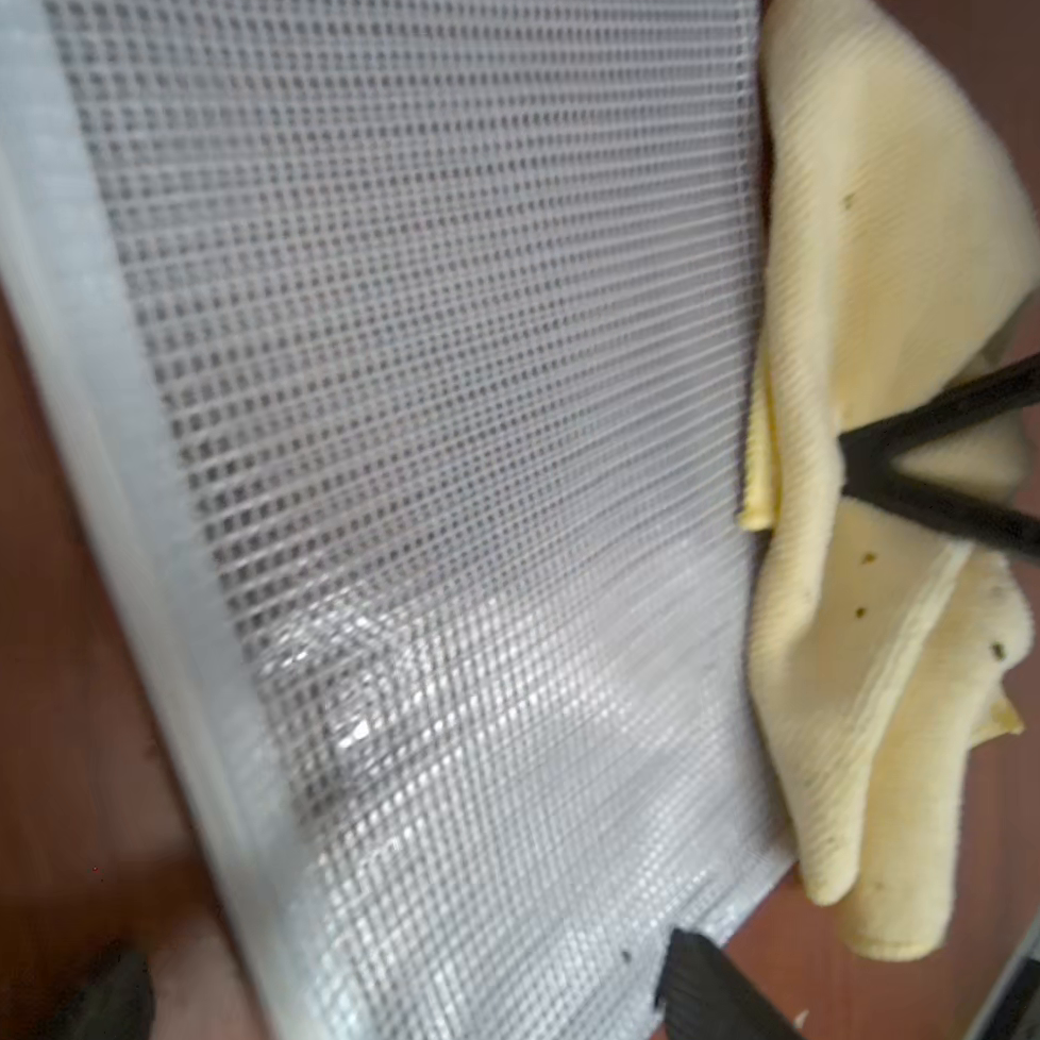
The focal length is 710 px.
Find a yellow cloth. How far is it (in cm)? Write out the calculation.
Position in the image: (906, 245)
Edges: (872, 955), (910, 38)
Apparent size = √((910 - 872)² + (955 - 38)²) = 918 px
True size ≈ 21.5 cm
Distance from the camera = focal length × true size / apparent size = 710 × 21.5 / 918 = 16.6 cm
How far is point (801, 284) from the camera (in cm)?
16.9
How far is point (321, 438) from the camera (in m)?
0.11
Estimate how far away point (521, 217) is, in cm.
12.6
